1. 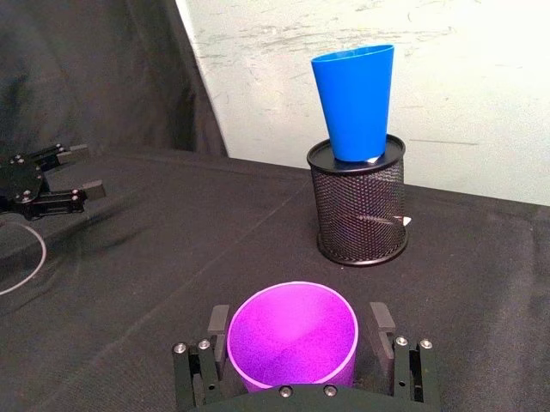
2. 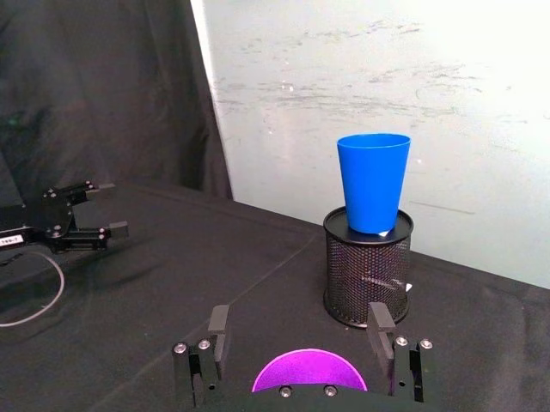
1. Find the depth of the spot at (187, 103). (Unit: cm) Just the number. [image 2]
97.7
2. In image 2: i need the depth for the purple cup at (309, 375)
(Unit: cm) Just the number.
22.0
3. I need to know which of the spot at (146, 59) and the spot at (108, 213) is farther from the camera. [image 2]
spot at (146, 59)
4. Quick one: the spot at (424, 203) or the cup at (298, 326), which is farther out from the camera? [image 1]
spot at (424, 203)
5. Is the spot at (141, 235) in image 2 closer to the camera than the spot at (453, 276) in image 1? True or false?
false
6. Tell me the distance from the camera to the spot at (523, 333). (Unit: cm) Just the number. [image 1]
22.4
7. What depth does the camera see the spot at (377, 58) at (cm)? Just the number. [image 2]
65.7
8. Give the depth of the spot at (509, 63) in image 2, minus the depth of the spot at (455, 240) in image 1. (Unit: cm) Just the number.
20.2
